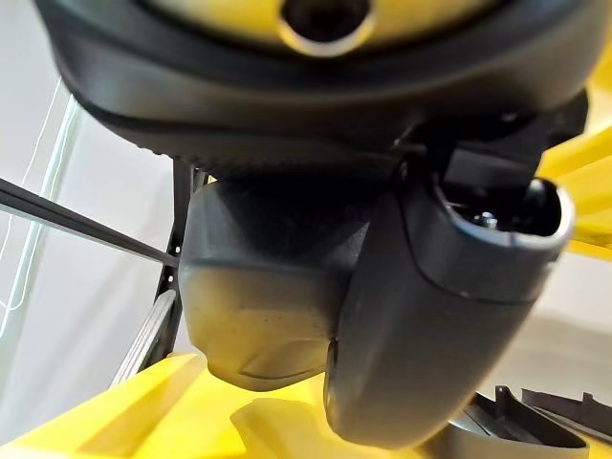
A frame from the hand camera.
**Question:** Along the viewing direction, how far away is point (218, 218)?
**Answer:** Roughly 8.8 cm

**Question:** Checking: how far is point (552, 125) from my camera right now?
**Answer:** Roughly 5.3 cm

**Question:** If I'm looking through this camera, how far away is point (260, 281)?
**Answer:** Roughly 8.5 cm

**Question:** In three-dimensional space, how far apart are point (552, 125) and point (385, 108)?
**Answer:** Roughly 3.1 cm

